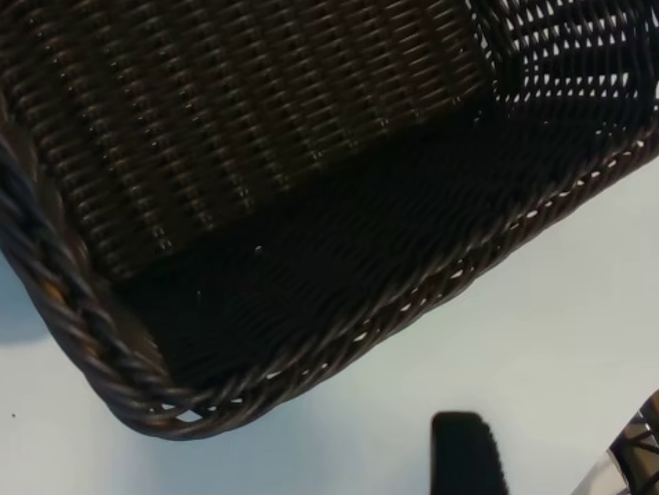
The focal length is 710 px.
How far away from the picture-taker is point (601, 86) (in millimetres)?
348

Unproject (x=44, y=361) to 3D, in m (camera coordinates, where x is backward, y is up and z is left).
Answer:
(-0.291, -0.046, 0.115)

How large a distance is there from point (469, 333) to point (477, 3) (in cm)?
18.1

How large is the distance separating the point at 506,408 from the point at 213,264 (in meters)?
0.20

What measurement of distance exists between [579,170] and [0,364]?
0.814 feet

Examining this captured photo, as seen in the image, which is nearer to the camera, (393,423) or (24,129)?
(24,129)

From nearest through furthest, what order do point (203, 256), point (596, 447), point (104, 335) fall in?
point (104, 335) < point (203, 256) < point (596, 447)

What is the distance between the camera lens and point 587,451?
0.44 m

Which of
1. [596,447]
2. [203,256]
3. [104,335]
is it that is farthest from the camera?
[596,447]

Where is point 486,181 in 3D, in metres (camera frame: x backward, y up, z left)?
(-0.313, 0.029, -0.069)

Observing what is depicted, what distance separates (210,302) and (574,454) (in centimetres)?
26.2

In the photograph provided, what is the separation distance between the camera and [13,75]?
276 millimetres

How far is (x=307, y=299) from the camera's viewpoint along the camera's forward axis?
271mm

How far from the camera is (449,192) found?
0.31m

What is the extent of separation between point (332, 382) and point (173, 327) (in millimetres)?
114

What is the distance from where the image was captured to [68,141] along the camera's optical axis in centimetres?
28.8

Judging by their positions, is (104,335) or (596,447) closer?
(104,335)

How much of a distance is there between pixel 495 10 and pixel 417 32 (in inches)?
1.82

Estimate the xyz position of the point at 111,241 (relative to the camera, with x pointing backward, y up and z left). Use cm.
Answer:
(-29.3, 0.3, 9.0)

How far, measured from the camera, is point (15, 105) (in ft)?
0.91

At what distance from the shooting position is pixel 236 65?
1.062 feet

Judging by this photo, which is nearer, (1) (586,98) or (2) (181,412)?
(2) (181,412)

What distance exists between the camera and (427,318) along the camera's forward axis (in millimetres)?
391
